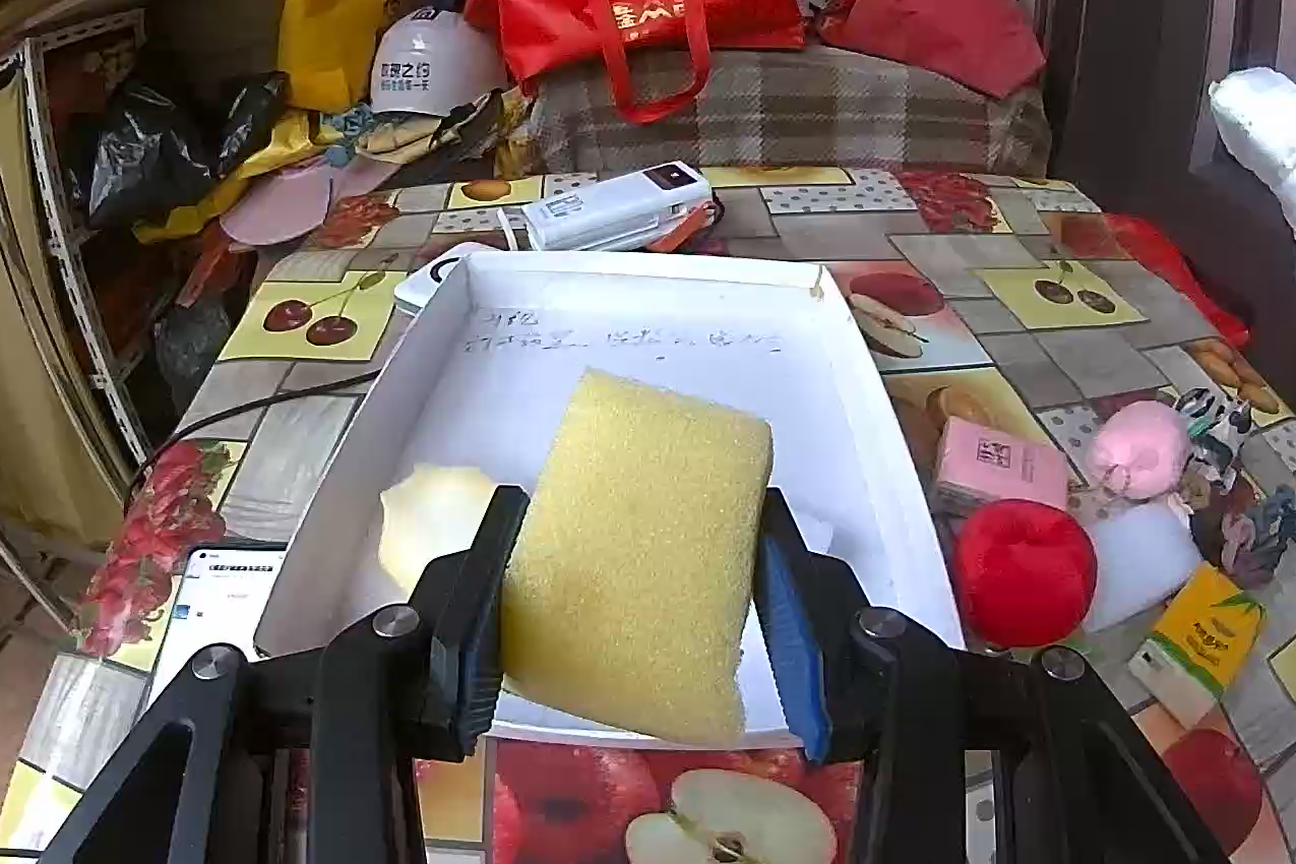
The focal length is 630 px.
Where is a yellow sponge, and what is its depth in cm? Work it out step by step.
Location: (636, 557)
Edges: (521, 529), (753, 585)
Span in the image = √((753 − 521)² + (585 − 529)²) = 239 px
True span ≈ 3.7 cm
Depth = focal length × true span / span in the image = 630 × 3.7 / 239 = 9.8 cm
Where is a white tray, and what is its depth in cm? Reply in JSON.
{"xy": [887, 424], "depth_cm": 27.7}
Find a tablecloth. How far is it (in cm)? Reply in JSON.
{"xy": [1031, 291], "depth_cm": 46.3}
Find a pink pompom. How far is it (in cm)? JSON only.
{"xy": [1144, 451], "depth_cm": 24.9}
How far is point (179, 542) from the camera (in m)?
0.25
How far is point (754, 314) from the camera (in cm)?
41.4
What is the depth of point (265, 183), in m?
0.79
